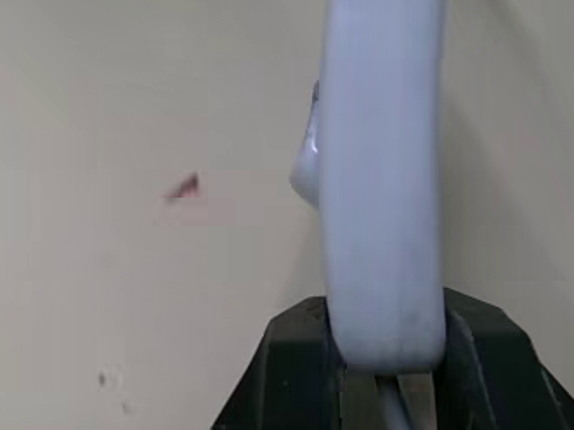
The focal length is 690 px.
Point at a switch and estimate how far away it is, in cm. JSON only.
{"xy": [384, 132], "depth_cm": 8.0}
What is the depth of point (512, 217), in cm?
12.2
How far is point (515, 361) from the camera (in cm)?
7.3
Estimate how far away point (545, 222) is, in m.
0.12
